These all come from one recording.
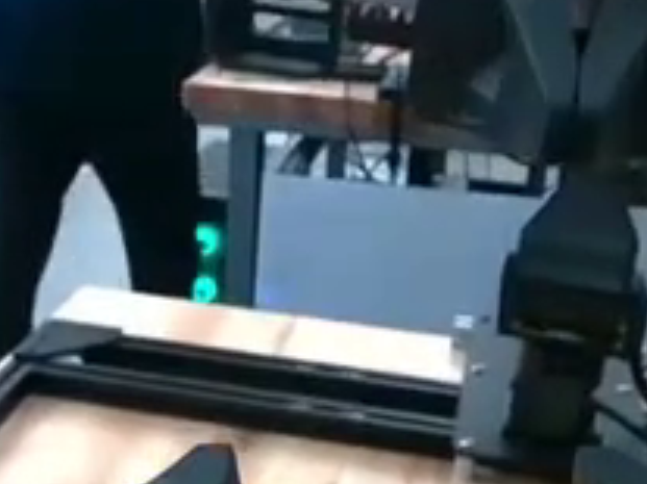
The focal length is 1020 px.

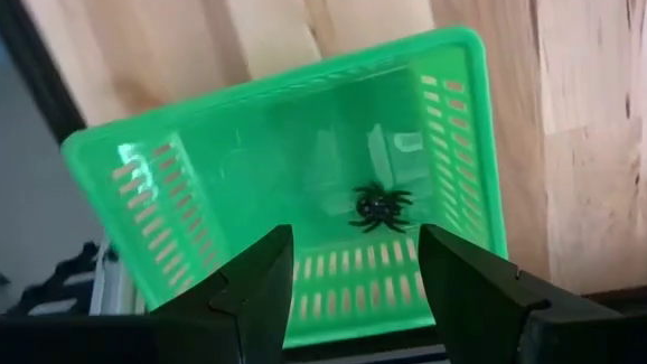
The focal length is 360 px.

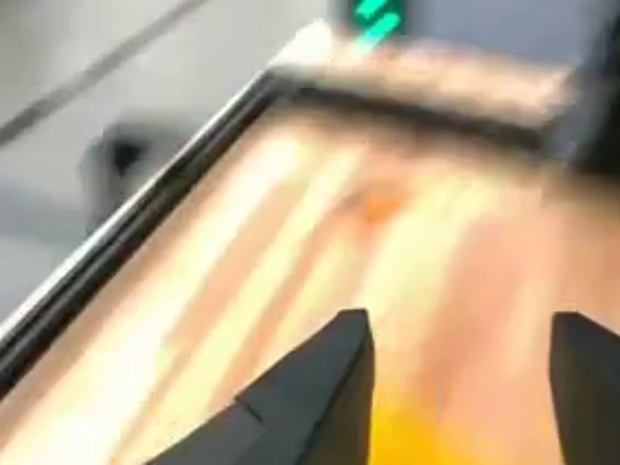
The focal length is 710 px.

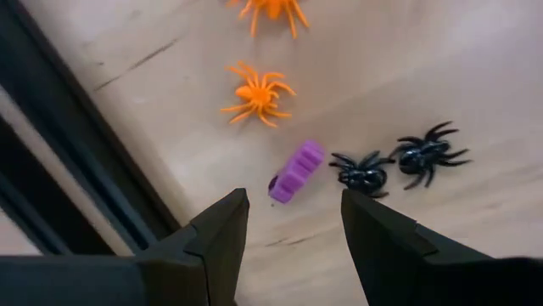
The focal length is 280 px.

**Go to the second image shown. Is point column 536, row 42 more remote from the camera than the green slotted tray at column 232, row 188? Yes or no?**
no

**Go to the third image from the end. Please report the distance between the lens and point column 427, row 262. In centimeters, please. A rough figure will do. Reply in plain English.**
Point column 427, row 262 sits 10 cm from the camera.

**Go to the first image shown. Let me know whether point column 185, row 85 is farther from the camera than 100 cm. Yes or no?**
yes

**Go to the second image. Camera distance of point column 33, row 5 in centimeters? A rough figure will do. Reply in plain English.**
The distance from the camera to point column 33, row 5 is 17 cm.

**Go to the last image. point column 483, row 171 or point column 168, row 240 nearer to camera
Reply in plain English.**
Of point column 483, row 171 and point column 168, row 240, the lower depth value goes to point column 168, row 240.

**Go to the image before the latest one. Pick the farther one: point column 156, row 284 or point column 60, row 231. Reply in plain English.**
Of point column 156, row 284 and point column 60, row 231, the camera is farther from point column 60, row 231.

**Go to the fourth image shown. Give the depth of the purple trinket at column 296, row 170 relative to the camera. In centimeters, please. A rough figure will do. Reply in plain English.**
Along the camera's viewing axis, the purple trinket at column 296, row 170 is 13 cm out.

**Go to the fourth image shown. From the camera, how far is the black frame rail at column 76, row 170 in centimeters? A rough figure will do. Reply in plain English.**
The distance from the camera to the black frame rail at column 76, row 170 is 13 cm.

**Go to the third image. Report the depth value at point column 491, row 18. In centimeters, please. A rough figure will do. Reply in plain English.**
Point column 491, row 18 has a depth from the camera of 159 cm.

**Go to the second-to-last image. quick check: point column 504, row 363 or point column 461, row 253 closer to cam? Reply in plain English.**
Of point column 504, row 363 and point column 461, row 253, the camera is closer to point column 504, row 363.

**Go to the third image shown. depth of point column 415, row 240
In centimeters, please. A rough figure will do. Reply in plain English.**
Measured from the camera, point column 415, row 240 is 61 cm away.

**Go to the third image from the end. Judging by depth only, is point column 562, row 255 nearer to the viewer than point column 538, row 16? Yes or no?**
no

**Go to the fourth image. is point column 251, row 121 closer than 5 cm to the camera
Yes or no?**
no

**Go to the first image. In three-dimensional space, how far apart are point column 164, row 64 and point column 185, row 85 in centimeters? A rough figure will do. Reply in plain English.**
The distance of point column 164, row 64 from point column 185, row 85 is about 8 cm.

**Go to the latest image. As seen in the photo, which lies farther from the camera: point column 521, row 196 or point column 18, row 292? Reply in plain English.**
Of the pair point column 521, row 196 and point column 18, row 292, the one farther out is point column 521, row 196.

